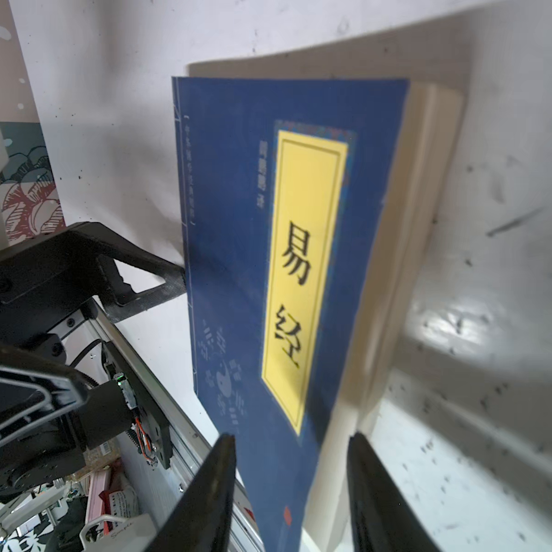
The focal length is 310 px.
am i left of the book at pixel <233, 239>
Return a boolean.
false
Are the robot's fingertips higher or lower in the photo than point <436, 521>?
higher
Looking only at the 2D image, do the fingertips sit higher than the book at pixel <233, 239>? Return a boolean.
false
